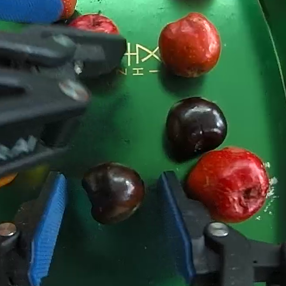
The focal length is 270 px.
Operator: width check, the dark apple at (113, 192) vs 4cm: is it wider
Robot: Nope
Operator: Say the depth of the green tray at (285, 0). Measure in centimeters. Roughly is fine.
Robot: About 12cm
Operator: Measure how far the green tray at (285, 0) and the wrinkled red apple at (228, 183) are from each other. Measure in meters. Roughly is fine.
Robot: About 0.11m
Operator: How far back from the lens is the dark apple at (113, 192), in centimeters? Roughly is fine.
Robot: About 11cm
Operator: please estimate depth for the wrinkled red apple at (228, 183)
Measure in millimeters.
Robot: About 94mm
